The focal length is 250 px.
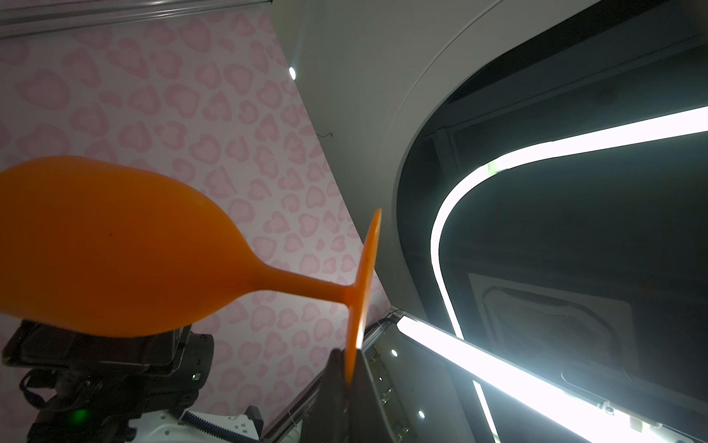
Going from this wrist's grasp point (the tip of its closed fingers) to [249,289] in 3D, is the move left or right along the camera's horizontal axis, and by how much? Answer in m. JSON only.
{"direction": "left", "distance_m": 0.038}

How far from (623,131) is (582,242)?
2.687 ft

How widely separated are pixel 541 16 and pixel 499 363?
1345 millimetres

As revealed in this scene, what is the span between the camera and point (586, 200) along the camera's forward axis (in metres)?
1.496

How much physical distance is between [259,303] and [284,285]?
67.8 cm

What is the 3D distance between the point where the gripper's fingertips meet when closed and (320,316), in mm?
757

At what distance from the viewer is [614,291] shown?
1.492 meters

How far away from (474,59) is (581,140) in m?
0.643

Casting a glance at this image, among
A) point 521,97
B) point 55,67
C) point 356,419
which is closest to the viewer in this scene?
point 356,419

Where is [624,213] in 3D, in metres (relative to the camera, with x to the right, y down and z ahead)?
(1.580, -0.043, 1.394)

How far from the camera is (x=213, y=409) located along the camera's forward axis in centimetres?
64.8

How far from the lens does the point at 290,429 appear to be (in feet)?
2.335

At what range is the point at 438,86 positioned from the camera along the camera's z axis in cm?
155.4

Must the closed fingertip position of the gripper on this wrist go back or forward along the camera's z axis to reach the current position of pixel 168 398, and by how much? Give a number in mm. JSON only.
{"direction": "forward", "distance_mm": 168}

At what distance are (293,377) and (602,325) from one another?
1928 millimetres

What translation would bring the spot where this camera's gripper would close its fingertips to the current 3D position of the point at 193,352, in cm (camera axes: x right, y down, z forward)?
(-16.8, 8.6, 18.3)

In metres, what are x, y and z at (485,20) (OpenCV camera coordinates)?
(0.702, -0.930, 1.225)

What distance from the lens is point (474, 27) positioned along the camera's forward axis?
1.273 m

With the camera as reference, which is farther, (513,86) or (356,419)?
(513,86)

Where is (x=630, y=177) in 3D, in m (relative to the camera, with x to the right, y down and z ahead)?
(1.536, -0.222, 1.328)

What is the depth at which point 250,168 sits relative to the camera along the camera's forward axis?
0.691 metres

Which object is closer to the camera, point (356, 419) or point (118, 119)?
point (356, 419)

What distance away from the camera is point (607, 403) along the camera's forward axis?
1.305ft

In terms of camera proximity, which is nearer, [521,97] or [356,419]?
[356,419]

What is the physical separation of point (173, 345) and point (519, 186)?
2100 millimetres

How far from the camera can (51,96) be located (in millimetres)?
488

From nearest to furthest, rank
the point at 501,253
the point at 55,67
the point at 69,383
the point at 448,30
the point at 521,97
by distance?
the point at 69,383 < the point at 55,67 < the point at 448,30 < the point at 521,97 < the point at 501,253
